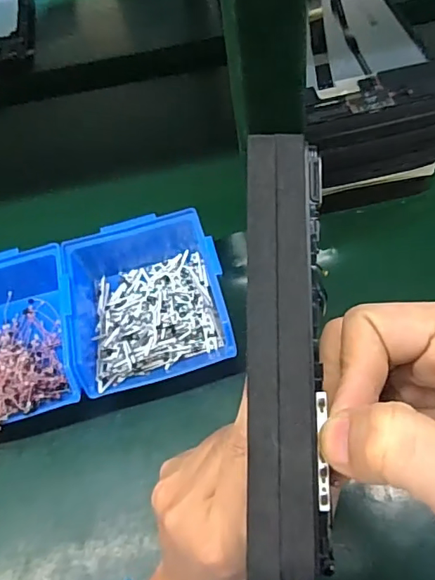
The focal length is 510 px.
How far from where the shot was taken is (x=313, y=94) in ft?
1.393

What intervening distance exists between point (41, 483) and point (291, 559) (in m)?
0.314

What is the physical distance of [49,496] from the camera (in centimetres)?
41.5

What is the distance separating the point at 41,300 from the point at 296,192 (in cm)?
37.2

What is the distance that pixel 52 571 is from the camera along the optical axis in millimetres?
385

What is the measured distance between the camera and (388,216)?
19.42 inches

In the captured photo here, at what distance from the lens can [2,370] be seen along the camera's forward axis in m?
0.424

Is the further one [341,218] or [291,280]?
[341,218]

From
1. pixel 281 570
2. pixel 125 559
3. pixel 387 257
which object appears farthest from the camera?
pixel 387 257

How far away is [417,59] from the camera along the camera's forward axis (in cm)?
43.3

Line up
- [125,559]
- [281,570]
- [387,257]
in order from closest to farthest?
[281,570] < [125,559] < [387,257]

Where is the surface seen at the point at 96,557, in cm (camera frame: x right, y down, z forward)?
(-8.6, 19.3, 38.6)

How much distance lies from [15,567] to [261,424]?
1.047ft

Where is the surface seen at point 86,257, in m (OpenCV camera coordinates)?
(-0.122, -0.032, 0.491)

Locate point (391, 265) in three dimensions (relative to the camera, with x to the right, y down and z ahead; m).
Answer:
(0.167, -0.024, 0.472)

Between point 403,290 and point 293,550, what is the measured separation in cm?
34.8

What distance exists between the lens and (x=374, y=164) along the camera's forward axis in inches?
18.27

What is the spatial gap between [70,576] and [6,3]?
770 mm

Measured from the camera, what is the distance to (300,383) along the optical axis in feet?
0.546

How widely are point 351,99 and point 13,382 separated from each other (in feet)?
1.180

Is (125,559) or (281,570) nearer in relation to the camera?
(281,570)

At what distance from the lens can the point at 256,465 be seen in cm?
16.3
